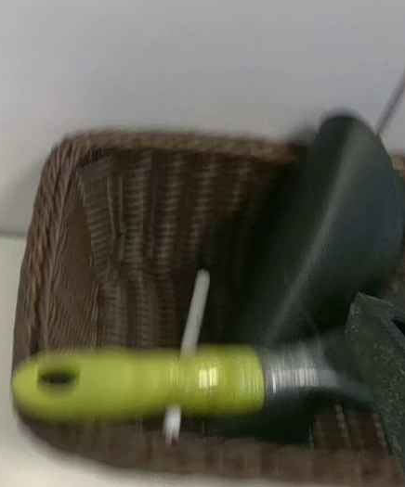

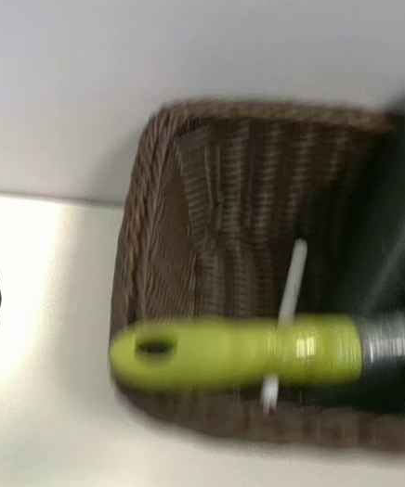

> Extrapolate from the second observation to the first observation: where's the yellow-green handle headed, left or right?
Left
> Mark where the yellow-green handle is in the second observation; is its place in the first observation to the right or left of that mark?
Left
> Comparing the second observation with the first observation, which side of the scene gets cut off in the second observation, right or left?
Right
